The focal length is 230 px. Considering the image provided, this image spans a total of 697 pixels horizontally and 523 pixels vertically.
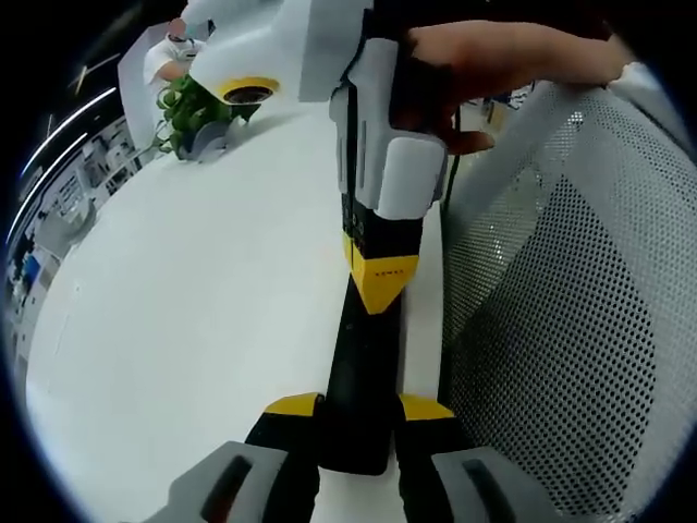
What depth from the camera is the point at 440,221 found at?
211 mm

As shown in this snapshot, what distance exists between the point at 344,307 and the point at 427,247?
92 millimetres

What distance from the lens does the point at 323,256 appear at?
0.617ft

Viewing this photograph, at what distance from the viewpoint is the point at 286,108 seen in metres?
0.700

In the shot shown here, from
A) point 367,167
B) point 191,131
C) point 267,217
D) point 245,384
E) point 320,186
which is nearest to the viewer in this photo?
point 367,167

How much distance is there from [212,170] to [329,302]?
384mm

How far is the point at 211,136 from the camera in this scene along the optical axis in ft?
1.165

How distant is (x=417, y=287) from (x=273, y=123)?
0.653m

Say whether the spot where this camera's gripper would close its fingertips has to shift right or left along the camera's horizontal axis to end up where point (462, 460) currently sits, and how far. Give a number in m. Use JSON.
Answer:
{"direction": "right", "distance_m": 0.033}

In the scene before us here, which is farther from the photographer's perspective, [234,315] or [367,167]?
[234,315]

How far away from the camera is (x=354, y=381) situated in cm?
11.2

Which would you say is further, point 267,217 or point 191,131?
point 191,131

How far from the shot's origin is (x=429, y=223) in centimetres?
20.8

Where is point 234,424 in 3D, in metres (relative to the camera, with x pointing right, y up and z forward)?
(-0.078, -0.089, 0.106)

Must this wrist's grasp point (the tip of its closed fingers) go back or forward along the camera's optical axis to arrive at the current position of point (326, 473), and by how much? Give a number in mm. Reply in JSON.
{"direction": "back", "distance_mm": 33}

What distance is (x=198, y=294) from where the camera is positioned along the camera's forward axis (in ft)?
0.543

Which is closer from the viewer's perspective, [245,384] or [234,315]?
[245,384]

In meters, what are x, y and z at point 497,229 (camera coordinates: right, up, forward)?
(0.111, 0.041, 0.161)

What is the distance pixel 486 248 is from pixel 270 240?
19.1cm

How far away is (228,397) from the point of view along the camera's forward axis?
117 millimetres

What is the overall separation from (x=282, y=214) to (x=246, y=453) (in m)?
0.222

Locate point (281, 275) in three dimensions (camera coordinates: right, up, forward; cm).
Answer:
(-6.3, 0.4, 17.7)

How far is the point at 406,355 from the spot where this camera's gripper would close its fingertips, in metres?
0.032

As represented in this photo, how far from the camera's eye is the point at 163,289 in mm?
169

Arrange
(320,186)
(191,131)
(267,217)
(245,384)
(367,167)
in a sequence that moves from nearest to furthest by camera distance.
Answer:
1. (367,167)
2. (245,384)
3. (267,217)
4. (320,186)
5. (191,131)

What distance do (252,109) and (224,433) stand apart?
27.19 inches

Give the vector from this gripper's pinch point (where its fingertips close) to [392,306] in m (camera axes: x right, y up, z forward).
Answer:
(0.022, 0.034, 0.016)
